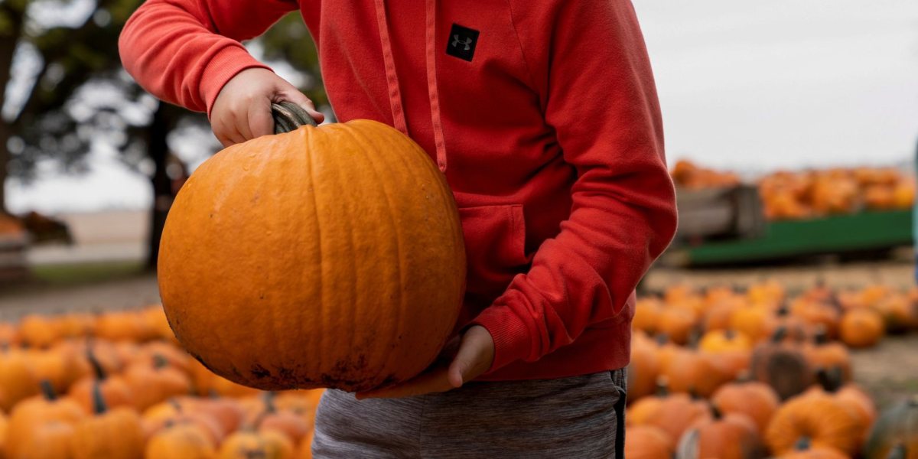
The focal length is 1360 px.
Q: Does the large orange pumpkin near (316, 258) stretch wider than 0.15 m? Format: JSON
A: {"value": true}
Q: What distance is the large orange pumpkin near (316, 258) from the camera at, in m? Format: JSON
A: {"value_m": 1.37}
